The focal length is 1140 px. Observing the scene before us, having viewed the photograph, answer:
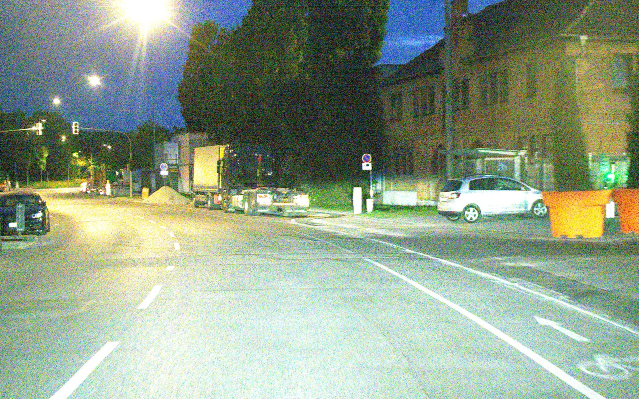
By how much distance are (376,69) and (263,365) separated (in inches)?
2252

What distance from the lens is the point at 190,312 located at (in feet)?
44.3

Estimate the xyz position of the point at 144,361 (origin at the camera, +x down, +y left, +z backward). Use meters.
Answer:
(1.41, 1.49, -9.78)

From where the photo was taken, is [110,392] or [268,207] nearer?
[110,392]

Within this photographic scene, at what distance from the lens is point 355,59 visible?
65605 mm

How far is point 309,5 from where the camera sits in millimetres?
77419

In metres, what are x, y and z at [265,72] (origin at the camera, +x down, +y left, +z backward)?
(-8.31, 3.54, -77.73)

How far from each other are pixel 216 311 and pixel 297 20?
6373 centimetres

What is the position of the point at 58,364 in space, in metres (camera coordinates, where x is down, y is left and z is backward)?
(1.42, 2.18, -9.60)

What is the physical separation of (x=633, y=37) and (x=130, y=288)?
31580 millimetres

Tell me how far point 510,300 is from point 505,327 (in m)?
2.91

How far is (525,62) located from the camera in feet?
157

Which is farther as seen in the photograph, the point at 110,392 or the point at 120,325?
the point at 120,325

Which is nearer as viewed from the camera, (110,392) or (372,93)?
(110,392)

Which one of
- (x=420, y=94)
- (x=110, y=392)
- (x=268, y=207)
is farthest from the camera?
(x=420, y=94)

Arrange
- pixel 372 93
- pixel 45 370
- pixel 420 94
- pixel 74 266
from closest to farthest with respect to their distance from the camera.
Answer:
pixel 45 370 → pixel 74 266 → pixel 420 94 → pixel 372 93

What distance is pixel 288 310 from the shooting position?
13.5 m

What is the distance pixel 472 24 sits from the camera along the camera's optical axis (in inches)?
2105

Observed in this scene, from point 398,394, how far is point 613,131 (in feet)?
124

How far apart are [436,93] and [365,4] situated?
9568mm

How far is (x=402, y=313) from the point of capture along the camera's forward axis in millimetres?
13229

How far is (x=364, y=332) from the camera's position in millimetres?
11595

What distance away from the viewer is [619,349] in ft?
34.9
